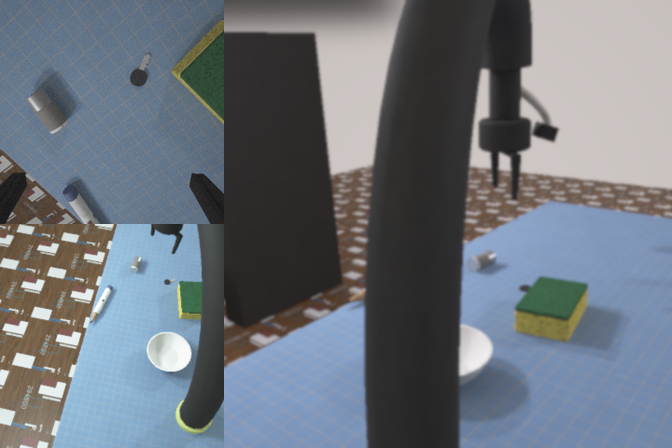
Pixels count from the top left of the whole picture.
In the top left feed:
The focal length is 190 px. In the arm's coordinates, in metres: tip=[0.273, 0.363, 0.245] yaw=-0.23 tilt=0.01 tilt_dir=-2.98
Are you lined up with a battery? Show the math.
Battery: at (47, 111)
Spot straight below the gripper: (110, 96)
Gap right in the image ≈ -0.072 m
Gap up in the image ≈ -0.012 m
Image right, in the arm's axes = (cos(yaw), sin(yaw)) = (cos(-0.23), sin(-0.23)) = (0.974, -0.228)
Image up, in the arm's axes = (-sin(yaw), cos(yaw)) = (0.228, 0.974)
Move = gap right × image right + gap up × image up = -0.072 × (0.974, -0.228) + (-0.012) × (0.228, 0.974) = (-0.073, 0.005) m
Goal = tip + move = (0.273, 0.363) + (-0.073, 0.005) = (0.200, 0.368) m
Distance to move = √((-0.073)² + 0.005²) = 0.073 m
Lined up (within 0.02 m)? 0.073 ≥ 0.02, so no
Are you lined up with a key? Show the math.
Key: at (140, 73)
Spot straight below the gripper: (110, 96)
Gap right in the image ≈ 0.034 m
Gap up in the image ≈ 0.030 m
Image right, in the arm's axes = (cos(yaw), sin(yaw)) = (cos(-0.23), sin(-0.23)) = (0.974, -0.228)
Image up, in the arm's axes = (-sin(yaw), cos(yaw)) = (0.228, 0.974)
Move = gap right × image right + gap up × image up = 0.034 × (0.974, -0.228) + 0.030 × (0.228, 0.974) = (0.040, 0.021) m
Goal = tip + move = (0.273, 0.363) + (0.040, 0.021) = (0.313, 0.384) m
Distance to move = √(0.040² + 0.021²) = 0.045 m
Lined up (within 0.02 m)? 0.045 ≥ 0.02, so no
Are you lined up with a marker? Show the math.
Marker: at (79, 205)
Spot straight below the gripper: (110, 96)
Gap right in the image ≈ -0.043 m
Gap up in the image ≈ -0.157 m
Image right, in the arm's axes = (cos(yaw), sin(yaw)) = (cos(-0.23), sin(-0.23)) = (0.974, -0.228)
Image up, in the arm's axes = (-sin(yaw), cos(yaw)) = (0.228, 0.974)
Move = gap right × image right + gap up × image up = -0.043 × (0.974, -0.228) + (-0.157) × (0.228, 0.974) = (-0.078, -0.143) m
Goal = tip + move = (0.273, 0.363) + (-0.078, -0.143) = (0.195, 0.220) m
Distance to move = √((-0.078)² + (-0.143)²) = 0.163 m
Lined up (within 0.02 m)? 0.163 ≥ 0.02, so no
